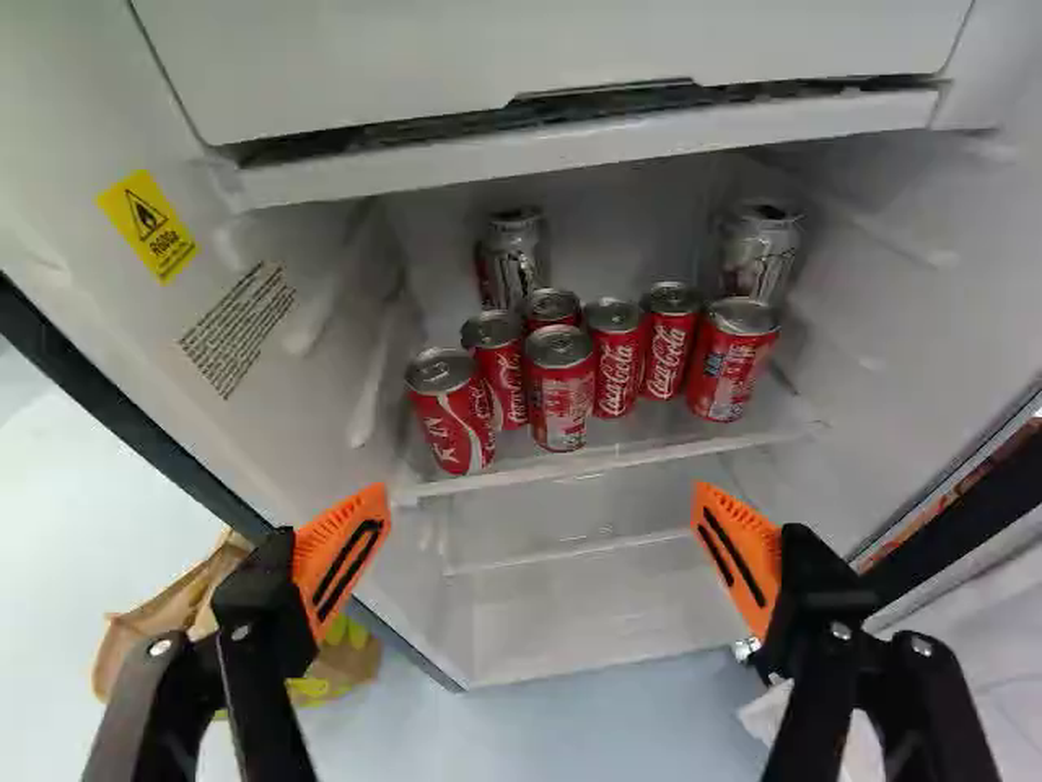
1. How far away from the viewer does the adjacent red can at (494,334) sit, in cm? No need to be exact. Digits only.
32
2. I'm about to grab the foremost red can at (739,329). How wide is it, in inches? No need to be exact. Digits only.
2
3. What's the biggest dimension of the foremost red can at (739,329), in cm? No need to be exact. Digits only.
11
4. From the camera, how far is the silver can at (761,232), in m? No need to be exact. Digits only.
0.31
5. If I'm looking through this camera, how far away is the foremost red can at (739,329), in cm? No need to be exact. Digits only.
30
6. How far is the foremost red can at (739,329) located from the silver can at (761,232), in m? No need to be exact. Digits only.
0.09
